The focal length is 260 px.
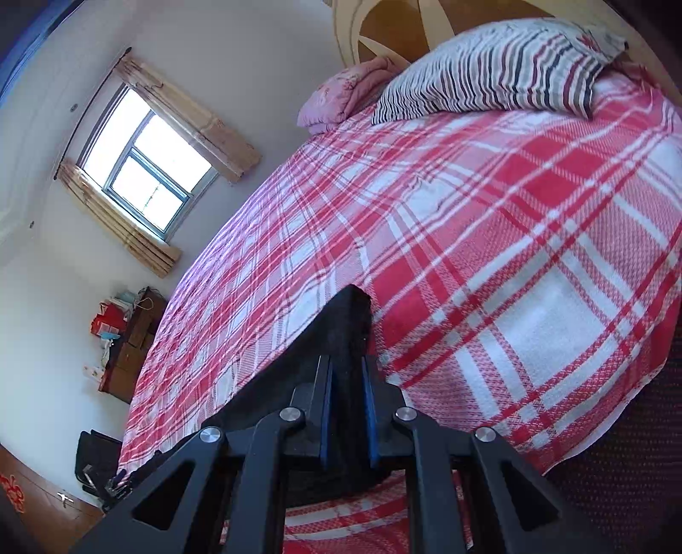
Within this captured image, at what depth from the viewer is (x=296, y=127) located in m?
1.925

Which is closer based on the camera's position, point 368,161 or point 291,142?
point 368,161

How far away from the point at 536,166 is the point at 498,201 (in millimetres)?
47

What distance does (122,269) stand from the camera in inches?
86.77

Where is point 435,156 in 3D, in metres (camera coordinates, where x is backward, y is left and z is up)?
(-0.277, -0.113, 0.168)

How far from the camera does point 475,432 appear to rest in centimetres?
6.7

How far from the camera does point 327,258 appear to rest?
312 millimetres

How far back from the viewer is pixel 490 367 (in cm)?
9.9

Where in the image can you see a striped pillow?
(503,72)

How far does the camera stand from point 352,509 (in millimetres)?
102

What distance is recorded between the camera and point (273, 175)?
1.313m

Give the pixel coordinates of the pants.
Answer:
[341, 323]

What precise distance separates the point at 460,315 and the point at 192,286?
3.941 feet

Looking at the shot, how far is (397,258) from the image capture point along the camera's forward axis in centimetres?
19.8

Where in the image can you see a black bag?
[96, 460]

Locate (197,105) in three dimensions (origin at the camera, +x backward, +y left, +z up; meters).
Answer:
(-1.528, 1.234, 1.591)

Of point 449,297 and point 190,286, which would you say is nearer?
point 449,297

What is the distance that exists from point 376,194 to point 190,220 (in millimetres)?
2489

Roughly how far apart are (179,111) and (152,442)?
7.690 ft
